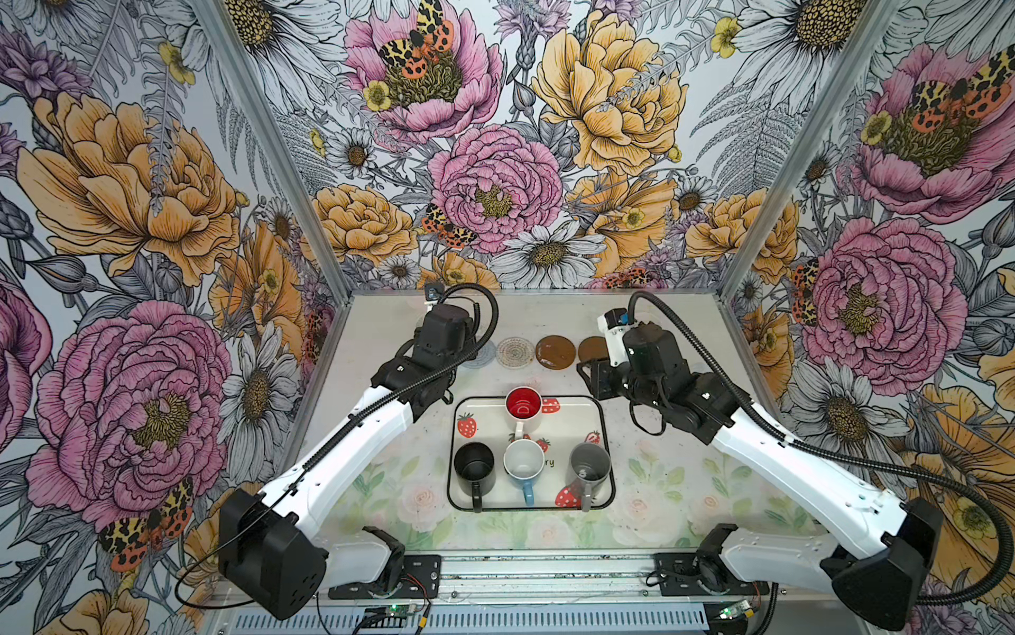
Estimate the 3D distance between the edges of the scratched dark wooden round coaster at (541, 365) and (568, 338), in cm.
11.3
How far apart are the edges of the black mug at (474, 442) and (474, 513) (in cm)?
13.2
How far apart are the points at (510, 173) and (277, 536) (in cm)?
87.1
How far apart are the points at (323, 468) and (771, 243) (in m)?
1.161
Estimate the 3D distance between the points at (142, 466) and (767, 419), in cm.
88.0
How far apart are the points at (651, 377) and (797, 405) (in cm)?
65.1
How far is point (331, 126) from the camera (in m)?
0.906
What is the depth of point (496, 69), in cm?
82.8
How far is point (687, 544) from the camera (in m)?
0.790
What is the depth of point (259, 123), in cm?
86.1
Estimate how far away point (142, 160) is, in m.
0.609
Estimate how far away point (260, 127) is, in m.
0.869
